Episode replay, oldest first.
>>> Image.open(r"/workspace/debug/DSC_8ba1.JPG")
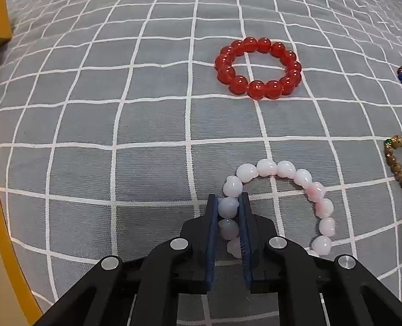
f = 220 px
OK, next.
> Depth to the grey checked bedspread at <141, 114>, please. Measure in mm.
147 mm
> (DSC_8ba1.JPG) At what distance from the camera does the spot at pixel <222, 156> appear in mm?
136 mm
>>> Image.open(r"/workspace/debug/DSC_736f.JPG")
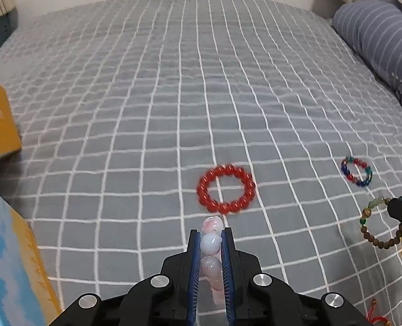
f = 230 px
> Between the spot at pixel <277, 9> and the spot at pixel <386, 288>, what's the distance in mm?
1021 mm
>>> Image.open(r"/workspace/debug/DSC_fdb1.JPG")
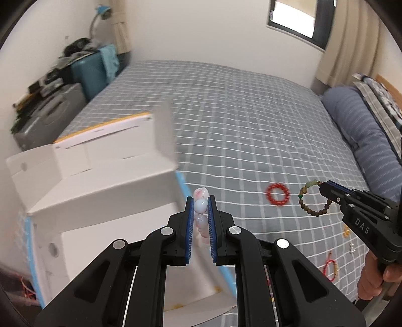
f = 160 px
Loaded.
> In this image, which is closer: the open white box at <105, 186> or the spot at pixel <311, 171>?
The open white box at <105, 186>
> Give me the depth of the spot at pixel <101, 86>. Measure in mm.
712 mm
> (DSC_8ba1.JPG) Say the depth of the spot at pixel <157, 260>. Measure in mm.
68 mm
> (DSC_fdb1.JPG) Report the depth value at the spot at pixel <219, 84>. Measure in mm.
778 mm
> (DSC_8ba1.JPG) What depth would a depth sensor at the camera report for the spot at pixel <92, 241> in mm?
117 mm
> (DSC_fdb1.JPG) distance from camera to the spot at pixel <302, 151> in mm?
512 mm
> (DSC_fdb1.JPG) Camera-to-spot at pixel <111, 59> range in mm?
695 mm
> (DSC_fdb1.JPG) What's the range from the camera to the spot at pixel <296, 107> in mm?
743 mm
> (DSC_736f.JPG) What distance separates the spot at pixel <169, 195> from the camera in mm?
277 mm
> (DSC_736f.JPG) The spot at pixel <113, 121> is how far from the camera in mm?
365 mm
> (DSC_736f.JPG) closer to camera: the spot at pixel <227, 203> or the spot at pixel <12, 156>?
The spot at pixel <227, 203>
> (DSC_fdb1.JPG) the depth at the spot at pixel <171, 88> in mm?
739 mm
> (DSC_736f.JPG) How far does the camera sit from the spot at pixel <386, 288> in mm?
198 mm
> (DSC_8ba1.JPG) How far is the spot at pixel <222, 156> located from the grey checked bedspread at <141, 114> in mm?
62 mm
